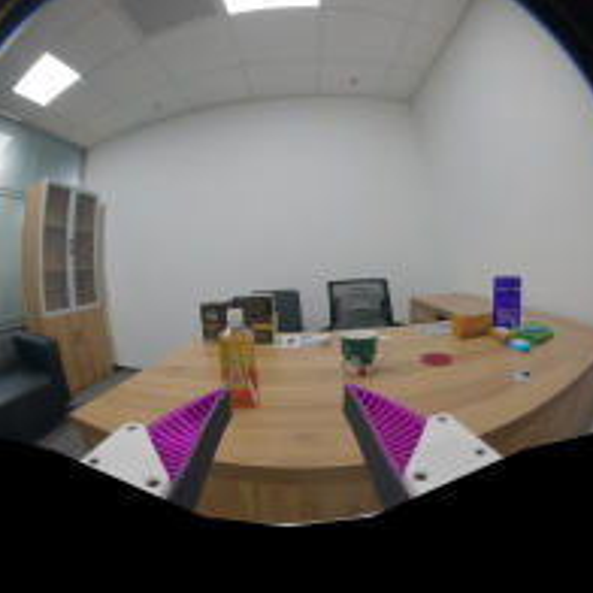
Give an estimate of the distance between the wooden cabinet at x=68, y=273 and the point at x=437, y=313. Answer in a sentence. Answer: My estimate is 9.1 feet.
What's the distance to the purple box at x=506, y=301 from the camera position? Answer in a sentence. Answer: I'd say 2.3 feet.
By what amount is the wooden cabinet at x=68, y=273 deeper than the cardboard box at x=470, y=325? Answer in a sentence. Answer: Depth difference is 2.9 feet.
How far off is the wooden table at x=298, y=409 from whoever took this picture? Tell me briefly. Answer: Approximately 1.5 feet.
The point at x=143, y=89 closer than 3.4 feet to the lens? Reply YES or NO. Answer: NO
